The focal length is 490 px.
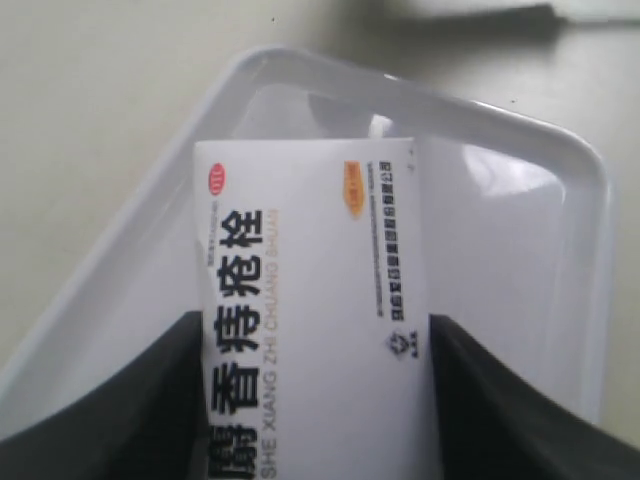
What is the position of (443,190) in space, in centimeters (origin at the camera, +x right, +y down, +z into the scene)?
(5.8, -1.3, 22.7)

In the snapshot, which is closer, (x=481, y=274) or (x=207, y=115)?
(x=481, y=274)

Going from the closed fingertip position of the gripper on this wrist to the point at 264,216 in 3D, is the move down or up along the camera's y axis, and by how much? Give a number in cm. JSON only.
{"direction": "up", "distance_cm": 3.2}

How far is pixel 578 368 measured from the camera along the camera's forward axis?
18.4cm

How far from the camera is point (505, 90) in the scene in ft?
0.87

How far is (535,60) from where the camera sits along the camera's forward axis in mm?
277

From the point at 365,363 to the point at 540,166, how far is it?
7.00 inches

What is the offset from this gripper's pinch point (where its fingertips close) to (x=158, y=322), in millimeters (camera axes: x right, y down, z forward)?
(-63, 9, 71)

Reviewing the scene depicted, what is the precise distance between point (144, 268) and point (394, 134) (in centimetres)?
13.2

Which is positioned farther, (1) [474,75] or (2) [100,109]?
(1) [474,75]

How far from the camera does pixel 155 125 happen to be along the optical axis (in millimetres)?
242

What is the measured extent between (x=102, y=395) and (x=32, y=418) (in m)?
0.12

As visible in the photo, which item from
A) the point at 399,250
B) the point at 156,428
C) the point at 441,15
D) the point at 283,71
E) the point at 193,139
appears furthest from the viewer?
the point at 441,15

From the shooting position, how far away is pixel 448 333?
0.10 metres

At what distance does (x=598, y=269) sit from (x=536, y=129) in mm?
75

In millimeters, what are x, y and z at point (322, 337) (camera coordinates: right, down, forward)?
(1, 24, 99)

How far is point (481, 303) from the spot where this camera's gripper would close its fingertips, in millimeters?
102

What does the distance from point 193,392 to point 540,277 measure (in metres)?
0.16

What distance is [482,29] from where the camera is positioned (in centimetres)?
28.8

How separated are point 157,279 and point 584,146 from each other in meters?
0.20

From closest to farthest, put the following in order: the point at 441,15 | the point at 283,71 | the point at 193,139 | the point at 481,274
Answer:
the point at 481,274
the point at 193,139
the point at 283,71
the point at 441,15

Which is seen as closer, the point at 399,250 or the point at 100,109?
the point at 399,250

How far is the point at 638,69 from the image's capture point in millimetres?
275

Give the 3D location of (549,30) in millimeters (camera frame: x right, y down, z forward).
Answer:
(135, -109, 290)

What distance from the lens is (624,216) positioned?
0.23 metres

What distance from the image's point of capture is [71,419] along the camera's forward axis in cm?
6.9

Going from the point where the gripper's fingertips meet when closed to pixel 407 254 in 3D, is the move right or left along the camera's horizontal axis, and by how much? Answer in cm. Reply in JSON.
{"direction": "right", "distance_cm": 1.8}
